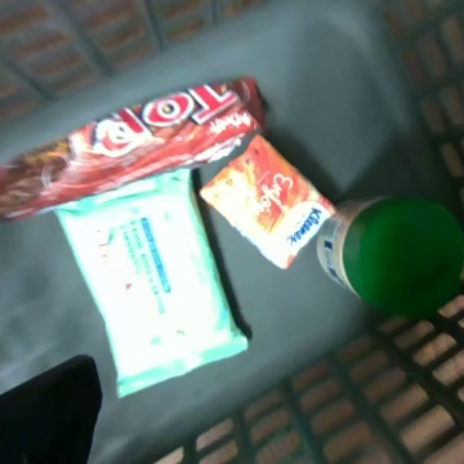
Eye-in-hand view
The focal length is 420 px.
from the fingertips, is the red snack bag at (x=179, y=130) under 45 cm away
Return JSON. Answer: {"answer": true}
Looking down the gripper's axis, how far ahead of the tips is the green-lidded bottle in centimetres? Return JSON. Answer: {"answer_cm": 13.0}
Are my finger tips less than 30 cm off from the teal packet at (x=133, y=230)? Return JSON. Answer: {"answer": true}
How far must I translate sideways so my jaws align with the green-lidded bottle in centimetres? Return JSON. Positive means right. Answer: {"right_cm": 5.2}
